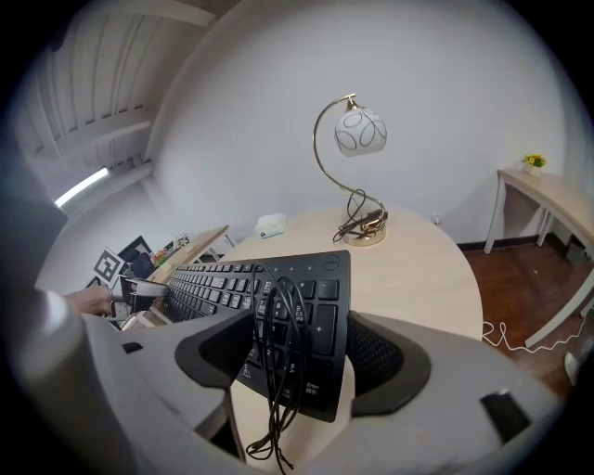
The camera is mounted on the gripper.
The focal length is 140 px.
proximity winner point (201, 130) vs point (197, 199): point (201, 130)
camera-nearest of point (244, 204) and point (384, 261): point (384, 261)
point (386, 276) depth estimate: 28.6 cm
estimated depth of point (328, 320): 9.6 cm
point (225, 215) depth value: 176.1 cm
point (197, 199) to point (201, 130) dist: 104.1 cm
